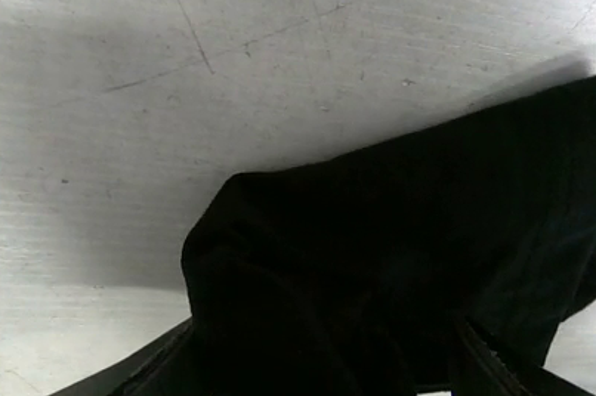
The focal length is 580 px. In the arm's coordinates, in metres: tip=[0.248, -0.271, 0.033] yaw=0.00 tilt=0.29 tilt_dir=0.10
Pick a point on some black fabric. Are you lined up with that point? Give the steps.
Black fabric: at (329, 269)
Where the gripper would land: (333, 324)
Offset right in the picture ≈ 0.000 m
Offset up in the picture ≈ 0.019 m
Picture right, in the arm's axes = (cos(yaw), sin(yaw)) = (cos(0.00), sin(0.00)) = (1.000, 0.000)
Picture up, in the arm's axes = (-sin(yaw), cos(yaw)) = (0.000, 1.000)
Move = offset right × picture right + offset up × picture up = 0.000 × (1.000, 0.000) + 0.019 × (0.000, 1.000) = (0.000, 0.019) m
Goal = tip + move = (0.248, -0.271) + (0.000, 0.019) = (0.248, -0.252) m
Distance to move = √(0.000² + 0.019²) = 0.019 m
Lined up (within 0.02 m)? 0.019 < 0.02, so yes
